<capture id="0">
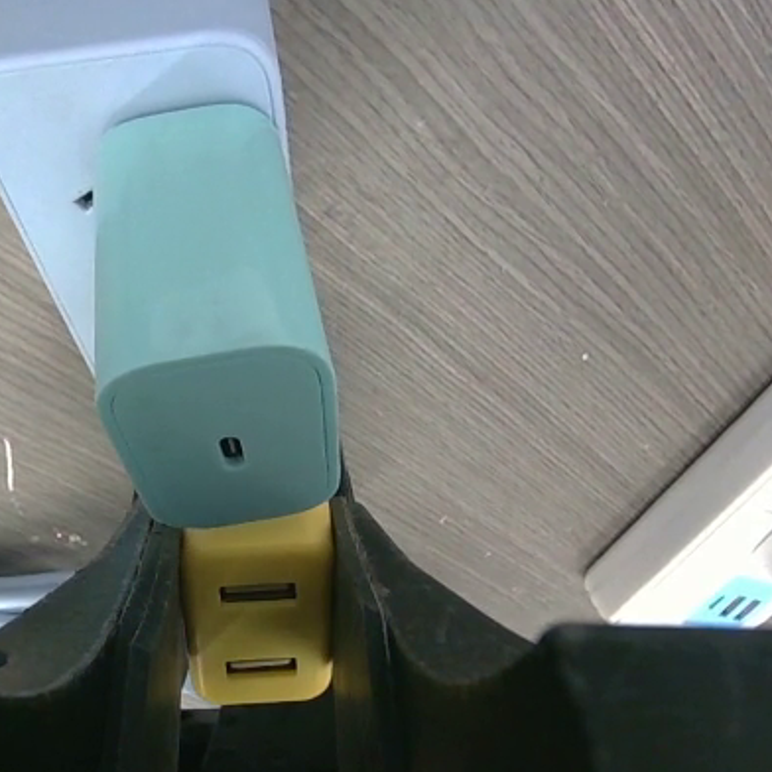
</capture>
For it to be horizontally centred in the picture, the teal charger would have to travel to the right.
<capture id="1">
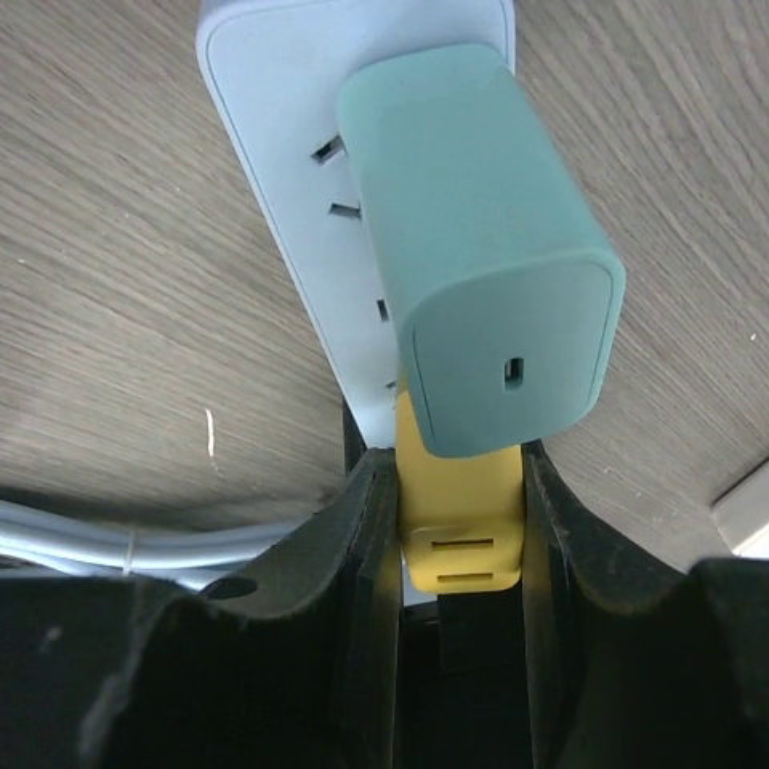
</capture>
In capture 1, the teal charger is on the right.
